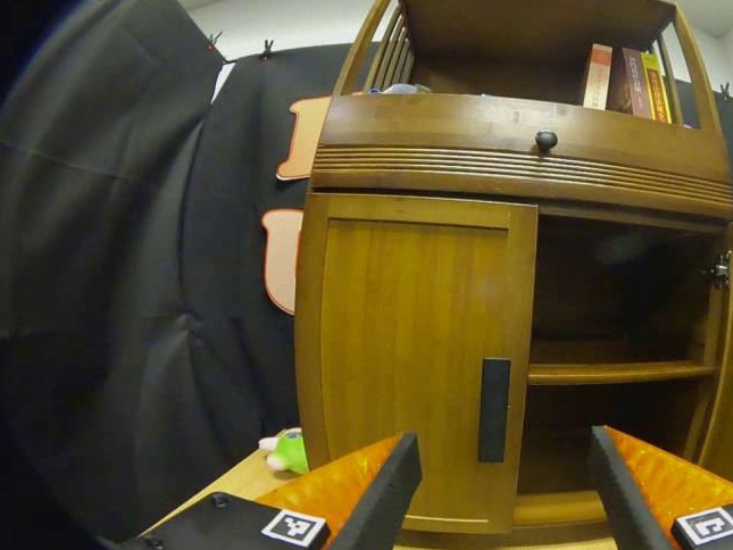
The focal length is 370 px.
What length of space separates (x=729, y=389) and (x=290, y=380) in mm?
1051

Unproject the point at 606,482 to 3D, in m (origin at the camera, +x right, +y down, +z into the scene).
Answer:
(0.077, 0.089, 0.091)

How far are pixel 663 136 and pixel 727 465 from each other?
0.504 m

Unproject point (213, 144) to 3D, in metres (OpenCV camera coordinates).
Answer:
(-0.520, -0.434, 1.013)

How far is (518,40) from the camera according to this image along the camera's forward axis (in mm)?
632

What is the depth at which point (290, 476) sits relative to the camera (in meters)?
0.678

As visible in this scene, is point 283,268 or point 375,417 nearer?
point 375,417

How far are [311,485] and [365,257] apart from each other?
1.075ft

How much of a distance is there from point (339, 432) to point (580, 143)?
510mm

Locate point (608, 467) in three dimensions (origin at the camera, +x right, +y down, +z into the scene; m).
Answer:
(0.079, 0.083, 0.093)

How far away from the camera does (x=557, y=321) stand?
0.648 metres

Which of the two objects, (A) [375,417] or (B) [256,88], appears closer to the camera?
(A) [375,417]

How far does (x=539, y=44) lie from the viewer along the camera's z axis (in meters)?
0.626

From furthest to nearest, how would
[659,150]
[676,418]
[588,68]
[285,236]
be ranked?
[285,236]
[588,68]
[676,418]
[659,150]

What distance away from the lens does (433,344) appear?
398 millimetres

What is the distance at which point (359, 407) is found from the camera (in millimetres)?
425

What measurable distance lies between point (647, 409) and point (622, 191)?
18.57 inches

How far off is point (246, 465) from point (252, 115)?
1100 millimetres

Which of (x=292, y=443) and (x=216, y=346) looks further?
(x=216, y=346)

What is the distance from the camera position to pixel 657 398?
17.35 inches

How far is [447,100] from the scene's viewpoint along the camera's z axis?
40.7 cm

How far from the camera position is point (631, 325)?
1.910 ft

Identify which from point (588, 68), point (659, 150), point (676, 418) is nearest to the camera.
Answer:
point (659, 150)
